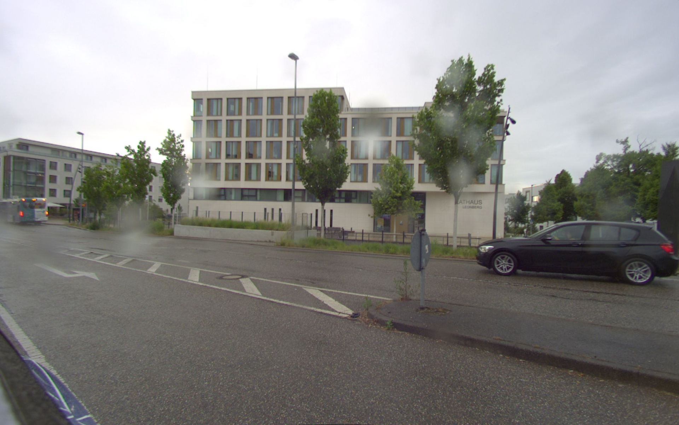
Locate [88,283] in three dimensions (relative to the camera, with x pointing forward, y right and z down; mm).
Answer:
(8155, -5690, 1609)

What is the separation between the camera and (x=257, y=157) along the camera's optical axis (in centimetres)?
5400

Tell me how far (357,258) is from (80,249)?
13.5m

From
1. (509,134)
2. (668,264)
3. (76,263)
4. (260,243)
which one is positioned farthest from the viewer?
(509,134)

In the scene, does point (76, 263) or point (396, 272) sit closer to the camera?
point (396, 272)

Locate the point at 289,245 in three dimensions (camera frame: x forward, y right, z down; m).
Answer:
(17.67, -2.22, 1.67)

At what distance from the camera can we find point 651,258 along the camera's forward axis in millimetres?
7596

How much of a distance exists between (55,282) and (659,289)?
43.9ft

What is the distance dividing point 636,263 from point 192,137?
57.1m

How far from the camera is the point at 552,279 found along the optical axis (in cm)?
840

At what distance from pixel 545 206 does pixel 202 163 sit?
160 ft

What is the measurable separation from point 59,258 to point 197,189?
43.6 meters

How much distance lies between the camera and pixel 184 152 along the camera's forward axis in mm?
26233

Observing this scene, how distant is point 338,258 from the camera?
43.1ft

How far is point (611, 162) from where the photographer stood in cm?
5600

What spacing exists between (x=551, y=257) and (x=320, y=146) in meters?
11.7

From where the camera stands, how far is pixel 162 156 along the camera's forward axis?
25491mm

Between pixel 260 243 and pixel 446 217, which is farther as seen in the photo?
pixel 446 217

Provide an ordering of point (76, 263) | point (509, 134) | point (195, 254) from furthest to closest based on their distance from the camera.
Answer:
point (509, 134)
point (195, 254)
point (76, 263)

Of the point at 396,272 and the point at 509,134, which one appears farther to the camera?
the point at 509,134

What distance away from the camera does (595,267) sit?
8167 millimetres

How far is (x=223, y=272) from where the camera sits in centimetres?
967

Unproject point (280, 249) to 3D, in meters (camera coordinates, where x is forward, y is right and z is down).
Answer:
(17.09, -2.59, 1.77)
